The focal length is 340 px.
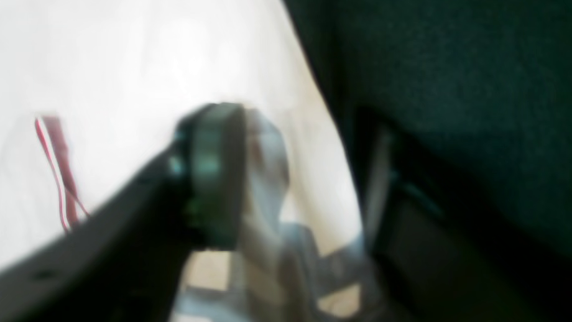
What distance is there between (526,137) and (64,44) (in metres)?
0.168

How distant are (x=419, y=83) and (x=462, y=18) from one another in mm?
24

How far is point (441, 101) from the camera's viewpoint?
0.303 ft

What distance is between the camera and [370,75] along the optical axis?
0.097m

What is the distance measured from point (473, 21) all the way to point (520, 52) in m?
0.016

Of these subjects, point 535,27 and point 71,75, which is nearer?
point 535,27

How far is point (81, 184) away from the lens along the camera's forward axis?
0.135 m

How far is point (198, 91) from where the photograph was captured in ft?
0.382

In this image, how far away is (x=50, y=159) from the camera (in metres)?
0.137

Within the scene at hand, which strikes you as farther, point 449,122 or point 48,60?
point 48,60

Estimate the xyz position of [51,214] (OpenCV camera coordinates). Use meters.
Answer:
(-0.096, 0.022, 0.142)

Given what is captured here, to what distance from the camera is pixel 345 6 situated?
0.313 feet

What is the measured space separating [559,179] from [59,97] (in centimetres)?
17.5

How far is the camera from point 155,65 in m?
0.119

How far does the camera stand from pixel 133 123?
12.4 centimetres

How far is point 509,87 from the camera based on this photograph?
96mm

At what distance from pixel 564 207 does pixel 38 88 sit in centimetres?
19.3

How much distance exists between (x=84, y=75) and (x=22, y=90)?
3.9cm

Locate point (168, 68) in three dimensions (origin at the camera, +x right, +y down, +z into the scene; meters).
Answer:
(-0.040, -0.032, 0.118)

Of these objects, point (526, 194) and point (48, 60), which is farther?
point (48, 60)

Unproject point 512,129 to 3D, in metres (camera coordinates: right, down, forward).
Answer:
(0.065, -0.009, 0.096)
